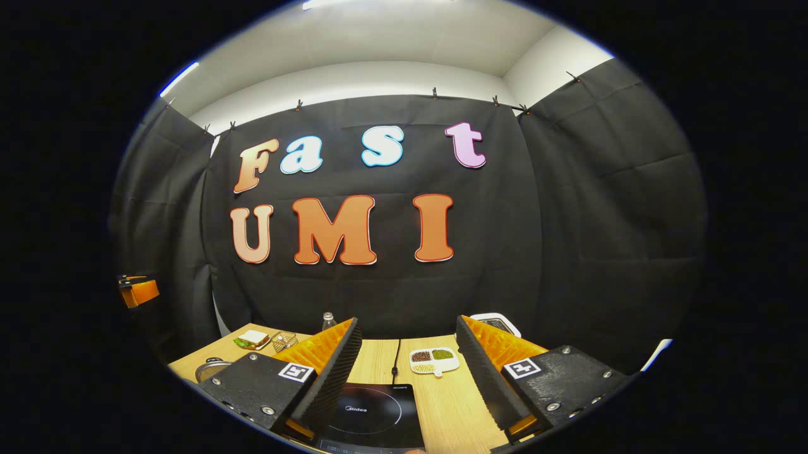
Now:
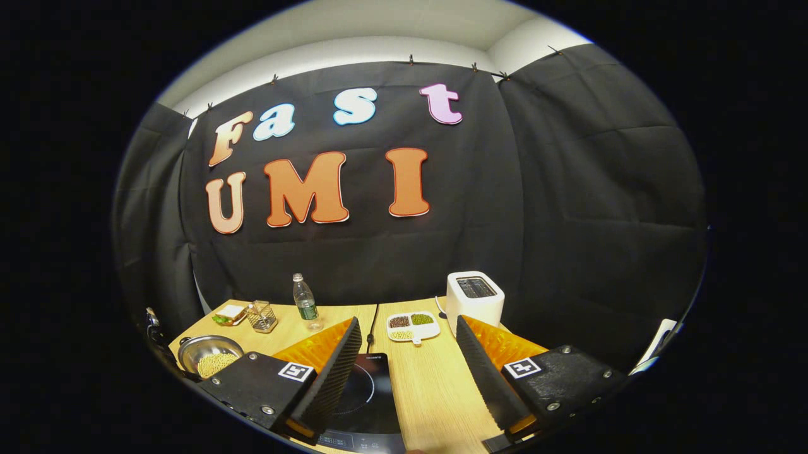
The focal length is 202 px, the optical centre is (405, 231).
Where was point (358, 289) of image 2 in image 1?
[382, 326]
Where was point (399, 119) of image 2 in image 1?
[425, 162]
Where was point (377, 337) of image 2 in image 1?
[401, 370]
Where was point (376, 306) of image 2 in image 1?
[398, 341]
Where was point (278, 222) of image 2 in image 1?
[306, 260]
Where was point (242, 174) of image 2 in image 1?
[270, 207]
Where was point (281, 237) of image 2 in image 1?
[308, 273]
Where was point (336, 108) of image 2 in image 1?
[363, 147]
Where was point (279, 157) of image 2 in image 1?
[308, 195]
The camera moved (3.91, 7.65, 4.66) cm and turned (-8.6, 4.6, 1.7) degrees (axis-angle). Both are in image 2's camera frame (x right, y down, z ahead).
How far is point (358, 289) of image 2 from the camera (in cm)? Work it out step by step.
Match in image 1: (382, 326)
Lens distortion: too large to triangulate
Estimated depth ≈ 79.5 cm
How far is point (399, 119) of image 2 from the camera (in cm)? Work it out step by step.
Match in image 1: (425, 162)
Lens distortion: too large to triangulate
Estimated depth ≈ 72.8 cm
